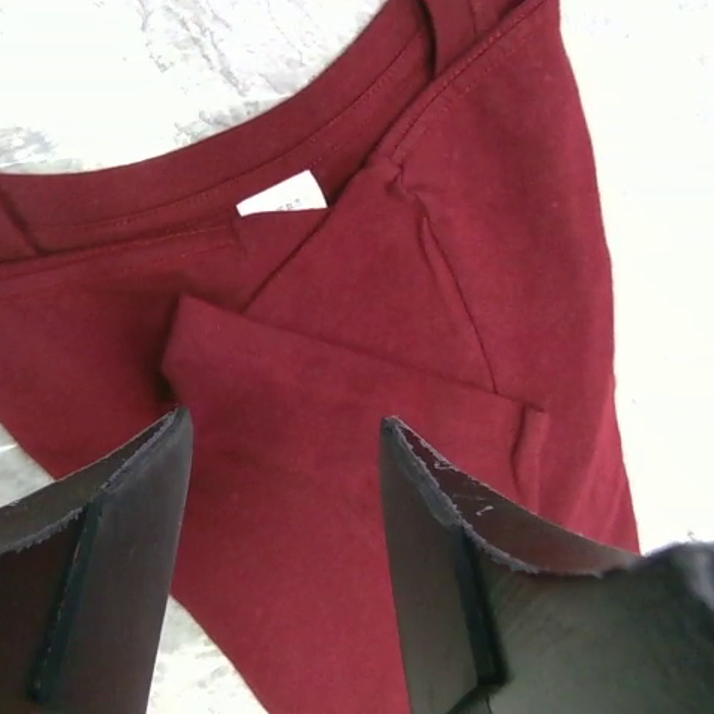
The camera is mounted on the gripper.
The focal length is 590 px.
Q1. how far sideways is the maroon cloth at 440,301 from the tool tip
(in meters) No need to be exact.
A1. 0.06 to the right

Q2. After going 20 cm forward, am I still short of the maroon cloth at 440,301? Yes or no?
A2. No

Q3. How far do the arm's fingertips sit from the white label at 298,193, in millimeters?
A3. 106

